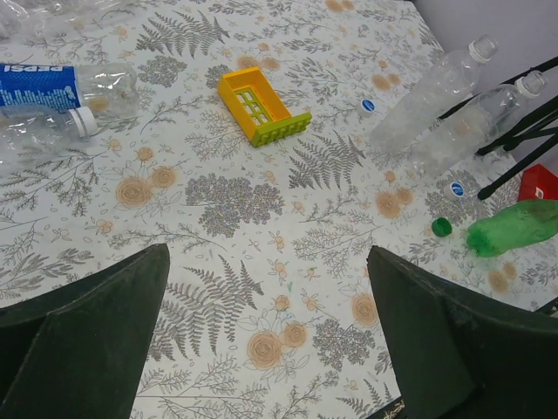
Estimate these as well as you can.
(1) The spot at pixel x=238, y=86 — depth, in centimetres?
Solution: 51.3 centimetres
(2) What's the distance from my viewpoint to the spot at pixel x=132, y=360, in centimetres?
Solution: 11.4 centimetres
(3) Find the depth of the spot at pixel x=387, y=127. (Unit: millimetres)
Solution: 541 millimetres
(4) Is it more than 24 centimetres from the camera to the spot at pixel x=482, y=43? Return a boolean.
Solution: True
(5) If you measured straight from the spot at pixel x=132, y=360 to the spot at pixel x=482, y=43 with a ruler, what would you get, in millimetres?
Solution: 499 millimetres
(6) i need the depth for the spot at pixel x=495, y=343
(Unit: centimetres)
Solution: 6.6 centimetres
